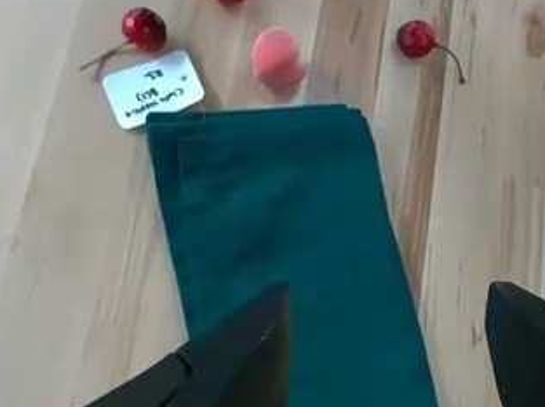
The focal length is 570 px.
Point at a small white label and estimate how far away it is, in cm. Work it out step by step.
Pixel: (154, 87)
Endpoints: (111, 104), (195, 75)
Size in pixels = √((195 − 111)² + (104 − 75)²) = 89 px
True size ≈ 4.9 cm
Depth = focal length × true size / size in pixels = 570 × 4.9 / 89 = 31.4 cm
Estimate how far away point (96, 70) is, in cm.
31.5
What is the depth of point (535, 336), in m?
0.085
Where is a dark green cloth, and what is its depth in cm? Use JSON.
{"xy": [269, 185], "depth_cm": 31.5}
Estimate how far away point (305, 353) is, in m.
0.303
